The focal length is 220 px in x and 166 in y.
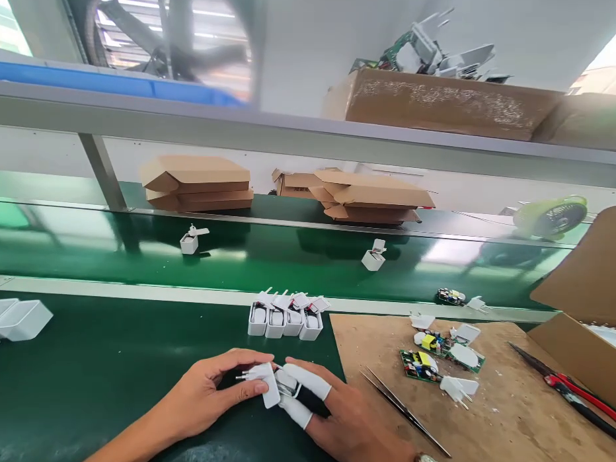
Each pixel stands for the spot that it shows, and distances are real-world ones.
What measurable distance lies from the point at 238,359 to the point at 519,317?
67.2 centimetres

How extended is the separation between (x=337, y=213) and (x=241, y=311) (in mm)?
611

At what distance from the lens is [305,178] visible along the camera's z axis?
1.771 m

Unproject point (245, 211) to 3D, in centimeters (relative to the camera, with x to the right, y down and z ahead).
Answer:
(-28.4, -11.9, 96.4)

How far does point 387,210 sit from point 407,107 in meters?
0.642

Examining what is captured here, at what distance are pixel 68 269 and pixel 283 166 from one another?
1730 millimetres

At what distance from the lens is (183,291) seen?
438mm

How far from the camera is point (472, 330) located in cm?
46.5

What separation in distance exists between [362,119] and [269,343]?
50.8 centimetres

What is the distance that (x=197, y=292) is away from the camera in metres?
0.433

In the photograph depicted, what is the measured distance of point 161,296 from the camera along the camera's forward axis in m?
0.406

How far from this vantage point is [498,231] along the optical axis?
1.218 m

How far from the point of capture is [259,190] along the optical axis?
7.226 feet

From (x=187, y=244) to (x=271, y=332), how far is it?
37.0 centimetres

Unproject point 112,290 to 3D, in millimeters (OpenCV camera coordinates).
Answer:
(-383, 156, 391)

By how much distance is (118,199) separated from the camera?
70.7 cm

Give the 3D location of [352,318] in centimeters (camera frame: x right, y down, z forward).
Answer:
(9.1, 24.2, 48.3)

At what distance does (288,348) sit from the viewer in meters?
0.432
